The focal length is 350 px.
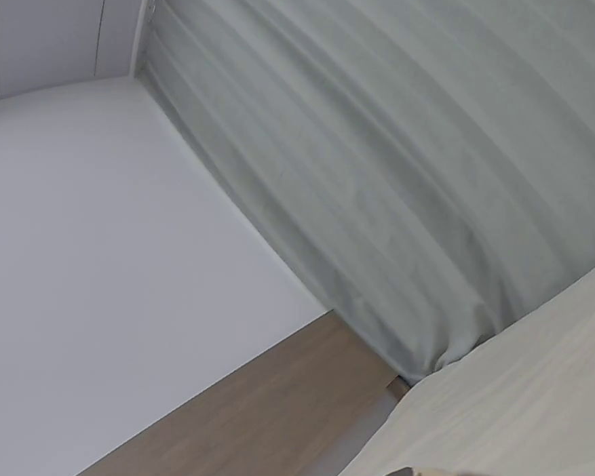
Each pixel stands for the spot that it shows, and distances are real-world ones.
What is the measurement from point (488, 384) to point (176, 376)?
39.43 inches

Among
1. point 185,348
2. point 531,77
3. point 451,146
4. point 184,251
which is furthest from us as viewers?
point 184,251

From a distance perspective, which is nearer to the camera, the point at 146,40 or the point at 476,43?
the point at 476,43

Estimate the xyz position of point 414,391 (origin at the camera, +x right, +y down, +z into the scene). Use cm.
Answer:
(41.4, 57.6, 118.8)

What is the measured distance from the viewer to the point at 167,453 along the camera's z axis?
0.95m

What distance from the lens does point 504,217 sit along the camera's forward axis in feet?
2.84

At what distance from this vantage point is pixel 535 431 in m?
0.31

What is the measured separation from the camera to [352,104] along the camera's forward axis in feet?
3.81

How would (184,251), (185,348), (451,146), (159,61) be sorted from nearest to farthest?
(451,146) → (185,348) → (184,251) → (159,61)

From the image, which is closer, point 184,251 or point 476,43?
point 476,43

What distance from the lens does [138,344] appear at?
1227mm

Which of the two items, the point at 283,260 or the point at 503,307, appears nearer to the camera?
the point at 503,307

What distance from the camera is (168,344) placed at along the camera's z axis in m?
1.26

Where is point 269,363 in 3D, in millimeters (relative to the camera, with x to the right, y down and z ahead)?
(-114, 441, 1245)

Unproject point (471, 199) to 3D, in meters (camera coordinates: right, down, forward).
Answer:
(0.485, -0.121, 0.926)

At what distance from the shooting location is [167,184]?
179.5cm

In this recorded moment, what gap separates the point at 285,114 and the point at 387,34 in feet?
1.70

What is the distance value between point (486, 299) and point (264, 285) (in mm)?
919

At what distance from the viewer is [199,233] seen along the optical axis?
164.4 centimetres

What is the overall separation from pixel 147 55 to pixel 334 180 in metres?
1.66

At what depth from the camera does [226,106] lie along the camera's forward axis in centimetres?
164.0

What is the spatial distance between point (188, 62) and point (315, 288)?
51.94 inches

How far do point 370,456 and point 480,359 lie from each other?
0.42 m
